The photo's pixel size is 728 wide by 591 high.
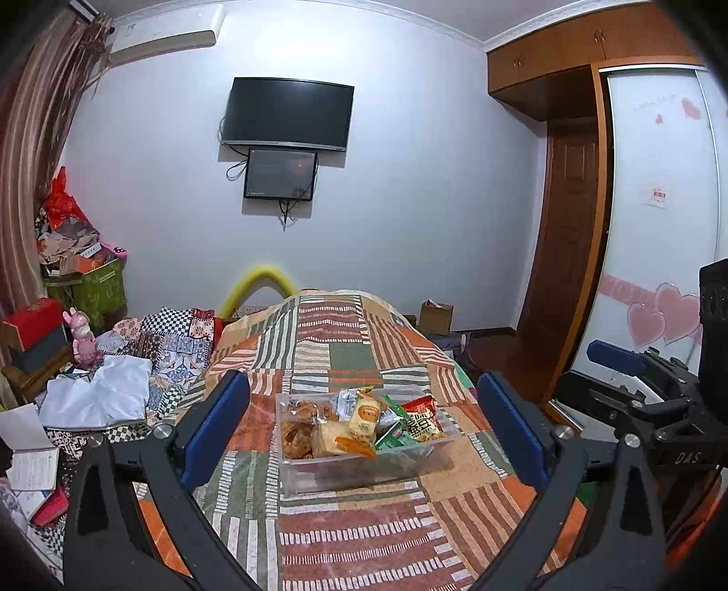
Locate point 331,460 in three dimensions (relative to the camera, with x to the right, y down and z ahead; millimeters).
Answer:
(-41, 204, 295)

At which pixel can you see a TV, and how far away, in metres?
(287, 114), 1.305 metres

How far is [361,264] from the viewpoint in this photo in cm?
179.9

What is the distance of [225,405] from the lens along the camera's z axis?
0.287 feet

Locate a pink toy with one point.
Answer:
[82,337]

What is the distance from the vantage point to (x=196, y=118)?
47.24 inches

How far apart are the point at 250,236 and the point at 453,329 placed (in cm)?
168.4

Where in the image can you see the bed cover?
(364, 537)

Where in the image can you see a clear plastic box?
(364,471)

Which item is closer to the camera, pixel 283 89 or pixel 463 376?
pixel 463 376

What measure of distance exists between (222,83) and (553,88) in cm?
213.3

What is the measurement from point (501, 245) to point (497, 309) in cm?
58.1

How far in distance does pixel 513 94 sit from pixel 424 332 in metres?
1.940

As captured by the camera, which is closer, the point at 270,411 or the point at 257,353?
the point at 270,411

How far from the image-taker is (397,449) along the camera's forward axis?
12.71 inches

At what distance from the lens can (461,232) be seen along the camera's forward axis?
6.356 feet

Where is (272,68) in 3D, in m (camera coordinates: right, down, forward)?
(-0.564, -1.372, 1.226)

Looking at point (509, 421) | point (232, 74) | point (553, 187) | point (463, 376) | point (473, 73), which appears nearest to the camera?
point (509, 421)

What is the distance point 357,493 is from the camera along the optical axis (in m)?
0.311

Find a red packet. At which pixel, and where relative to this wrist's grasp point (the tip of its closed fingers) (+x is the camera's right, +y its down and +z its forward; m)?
[421,423], offset (0.086, 0.162, 0.255)

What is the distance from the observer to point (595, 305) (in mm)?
1059

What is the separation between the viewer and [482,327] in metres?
2.309
